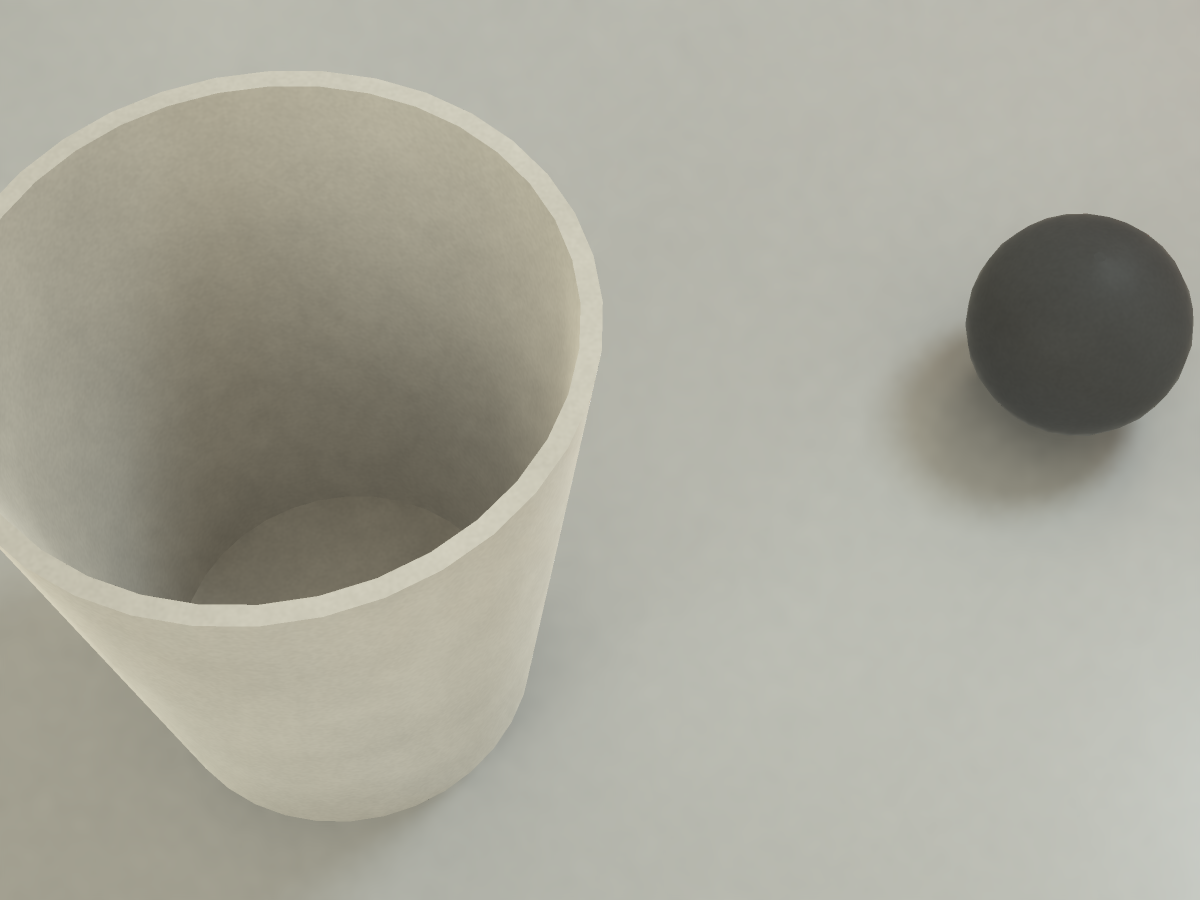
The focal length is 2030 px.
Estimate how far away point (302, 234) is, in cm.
31.6
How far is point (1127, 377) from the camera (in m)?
0.348
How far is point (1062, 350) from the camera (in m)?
0.347
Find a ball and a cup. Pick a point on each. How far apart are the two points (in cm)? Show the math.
Ball: at (1079, 324), depth ≈ 34.5 cm
Cup: at (298, 422), depth ≈ 34.9 cm
Offset in the image plane ≈ 13.5 cm
Depth offset = 34.9 − 34.5 = 0.4 cm
Total distance = √(offset in the image plane² + depth offset²) = √(13.5² + 0.4²) = 13.5 cm
